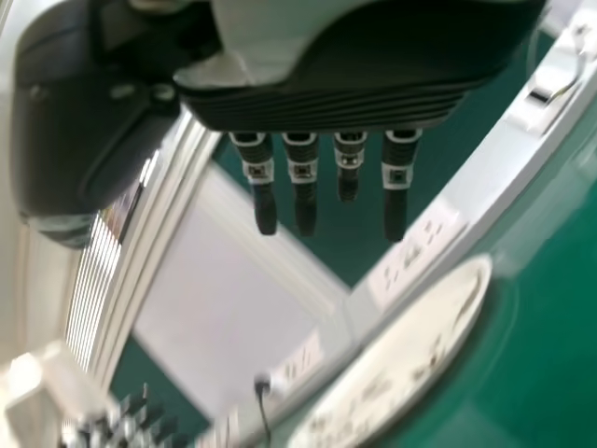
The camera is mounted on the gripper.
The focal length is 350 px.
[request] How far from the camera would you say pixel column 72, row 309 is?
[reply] 121 centimetres.
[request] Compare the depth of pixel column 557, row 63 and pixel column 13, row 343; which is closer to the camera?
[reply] Pixel column 557, row 63.
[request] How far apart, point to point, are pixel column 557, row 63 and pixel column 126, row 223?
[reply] 112 centimetres.
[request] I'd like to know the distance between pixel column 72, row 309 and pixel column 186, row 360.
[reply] 63 centimetres.
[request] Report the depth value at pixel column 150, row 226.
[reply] 93 centimetres.
